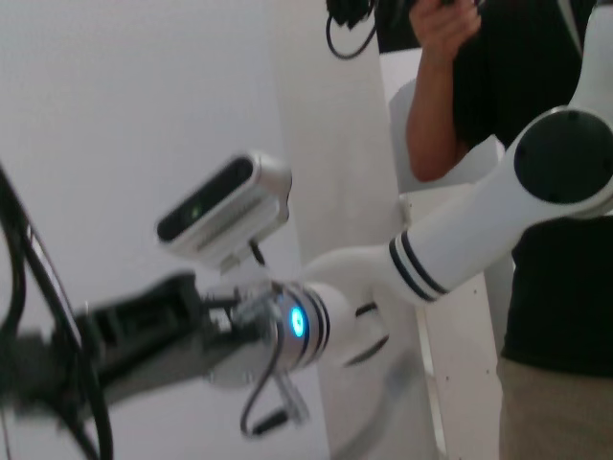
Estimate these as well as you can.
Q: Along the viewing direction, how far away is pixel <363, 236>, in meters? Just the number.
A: 1.875
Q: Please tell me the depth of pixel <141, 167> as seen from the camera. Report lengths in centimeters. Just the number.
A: 71.9
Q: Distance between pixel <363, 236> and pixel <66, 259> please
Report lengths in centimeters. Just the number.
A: 126.3
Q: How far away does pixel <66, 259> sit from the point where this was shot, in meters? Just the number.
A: 0.709
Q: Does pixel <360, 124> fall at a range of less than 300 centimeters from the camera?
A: Yep.
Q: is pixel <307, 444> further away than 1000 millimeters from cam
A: Nope.
